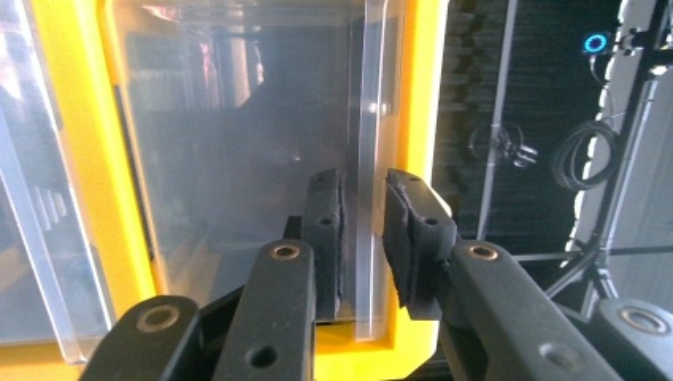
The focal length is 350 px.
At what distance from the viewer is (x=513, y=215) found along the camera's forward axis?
2.149m

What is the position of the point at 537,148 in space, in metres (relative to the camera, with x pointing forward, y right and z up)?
(1.952, 1.146, 0.238)

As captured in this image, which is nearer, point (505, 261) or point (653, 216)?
point (505, 261)

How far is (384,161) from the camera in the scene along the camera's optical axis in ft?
0.314

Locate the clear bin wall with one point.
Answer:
[365, 238]

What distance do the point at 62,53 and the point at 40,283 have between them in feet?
0.223

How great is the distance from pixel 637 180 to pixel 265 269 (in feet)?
9.600

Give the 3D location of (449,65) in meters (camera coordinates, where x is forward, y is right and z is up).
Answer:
(1.895, 0.629, 0.686)

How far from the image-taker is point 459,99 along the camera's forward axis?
6.358 feet

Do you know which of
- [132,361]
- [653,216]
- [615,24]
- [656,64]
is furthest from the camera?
[653,216]

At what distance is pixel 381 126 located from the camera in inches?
3.65

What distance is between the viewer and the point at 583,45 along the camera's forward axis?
127.3 cm

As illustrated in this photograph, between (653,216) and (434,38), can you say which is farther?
(653,216)

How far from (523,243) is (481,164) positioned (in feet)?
2.069

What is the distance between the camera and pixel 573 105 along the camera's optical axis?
1.967 metres

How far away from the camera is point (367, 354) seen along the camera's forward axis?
0.124m

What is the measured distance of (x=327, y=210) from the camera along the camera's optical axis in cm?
8.8

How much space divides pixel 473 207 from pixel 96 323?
219.6 centimetres
